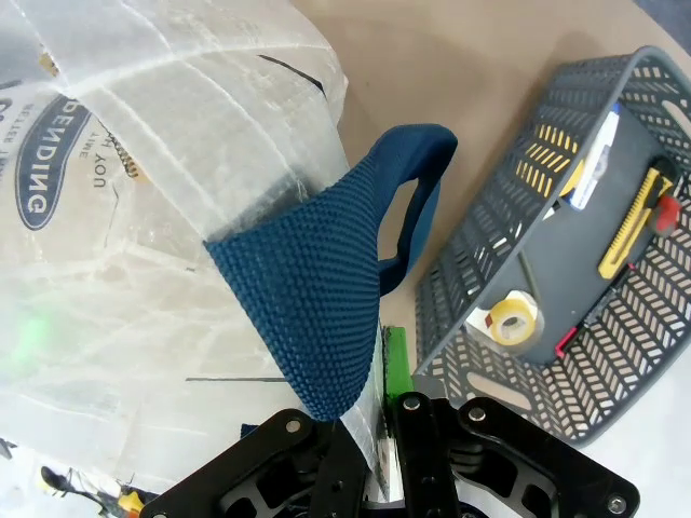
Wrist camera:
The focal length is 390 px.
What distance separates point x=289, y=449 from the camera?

87 mm.

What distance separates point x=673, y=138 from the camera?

246 mm.

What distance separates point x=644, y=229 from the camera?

318 mm.

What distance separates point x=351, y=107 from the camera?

317 mm.

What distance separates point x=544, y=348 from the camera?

399 mm.

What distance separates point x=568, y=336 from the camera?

389 mm.

